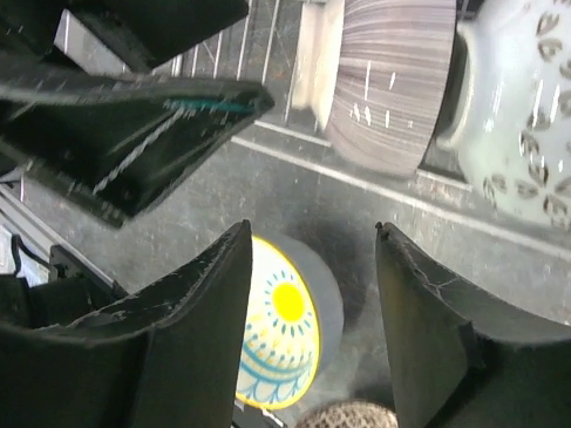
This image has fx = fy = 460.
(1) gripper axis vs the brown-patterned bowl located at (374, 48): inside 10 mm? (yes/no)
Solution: No
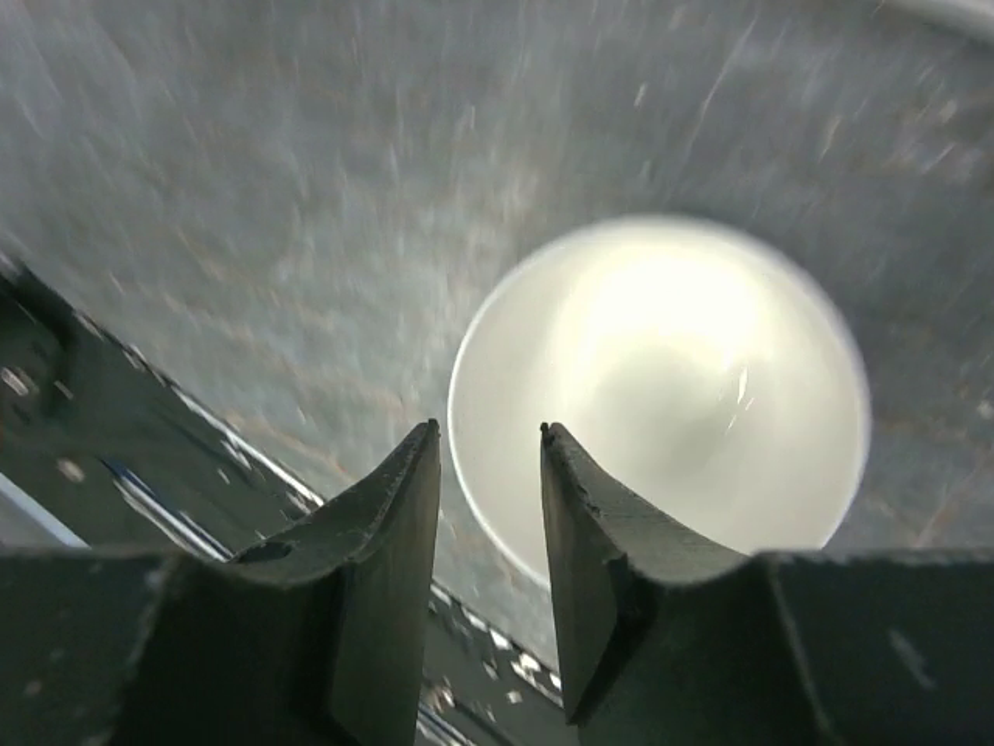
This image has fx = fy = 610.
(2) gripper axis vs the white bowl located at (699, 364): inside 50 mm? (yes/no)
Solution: No
